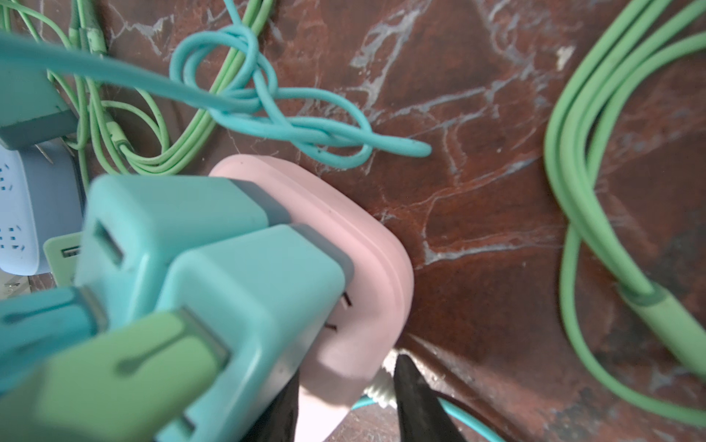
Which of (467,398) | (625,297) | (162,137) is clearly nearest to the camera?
(625,297)

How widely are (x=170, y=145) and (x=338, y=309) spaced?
14.5cm

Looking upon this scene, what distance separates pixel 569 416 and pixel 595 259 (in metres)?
0.055

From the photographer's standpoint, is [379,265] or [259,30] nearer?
[379,265]

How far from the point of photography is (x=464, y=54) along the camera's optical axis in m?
0.092

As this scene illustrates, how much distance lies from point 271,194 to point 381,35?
0.074 metres

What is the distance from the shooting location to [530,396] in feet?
0.315

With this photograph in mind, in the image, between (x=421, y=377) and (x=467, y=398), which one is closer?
(x=421, y=377)

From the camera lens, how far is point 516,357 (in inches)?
3.80

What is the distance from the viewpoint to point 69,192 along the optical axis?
0.185m

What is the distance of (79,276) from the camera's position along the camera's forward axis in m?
0.058

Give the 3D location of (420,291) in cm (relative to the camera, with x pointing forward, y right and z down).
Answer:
(10.7, 2.8, 2.8)

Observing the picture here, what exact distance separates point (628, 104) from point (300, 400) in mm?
144

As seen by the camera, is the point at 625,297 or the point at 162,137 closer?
the point at 625,297

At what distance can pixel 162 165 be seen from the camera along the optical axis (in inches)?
5.55

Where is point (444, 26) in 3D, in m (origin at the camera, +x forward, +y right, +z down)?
(0.093, 0.033, -0.067)

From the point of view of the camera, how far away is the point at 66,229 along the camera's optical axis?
18.4 cm

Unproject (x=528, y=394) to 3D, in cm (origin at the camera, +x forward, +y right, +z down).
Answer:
(9.6, 6.6, 6.1)

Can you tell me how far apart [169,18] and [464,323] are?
21.5 cm

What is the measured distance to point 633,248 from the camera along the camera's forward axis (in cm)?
8.1

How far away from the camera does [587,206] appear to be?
7.6 centimetres

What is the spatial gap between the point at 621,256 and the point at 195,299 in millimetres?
109

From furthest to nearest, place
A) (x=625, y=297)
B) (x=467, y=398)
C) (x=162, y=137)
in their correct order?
(x=162, y=137)
(x=467, y=398)
(x=625, y=297)
